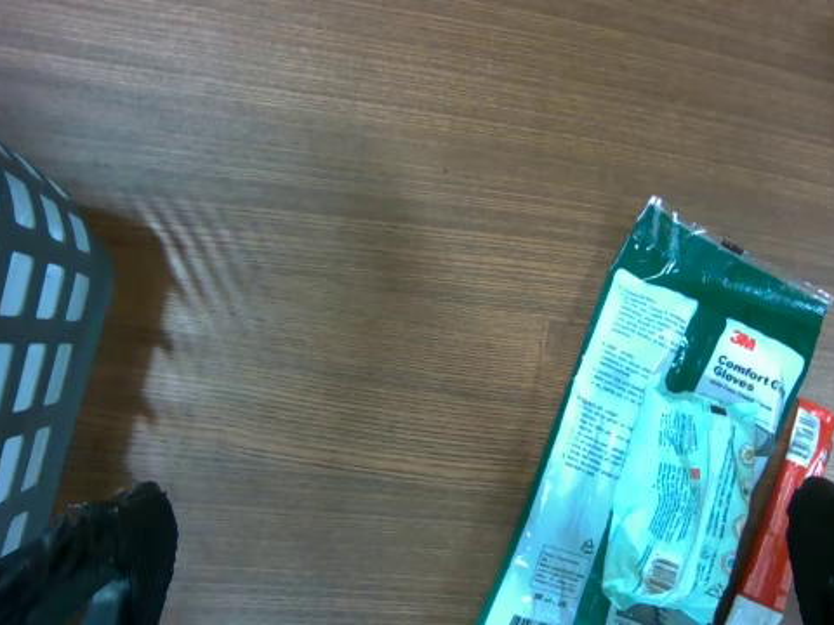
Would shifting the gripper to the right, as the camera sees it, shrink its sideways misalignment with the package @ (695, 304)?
yes
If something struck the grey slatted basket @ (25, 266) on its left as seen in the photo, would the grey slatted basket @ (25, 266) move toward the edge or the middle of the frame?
the middle
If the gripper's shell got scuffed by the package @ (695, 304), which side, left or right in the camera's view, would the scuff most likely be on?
right
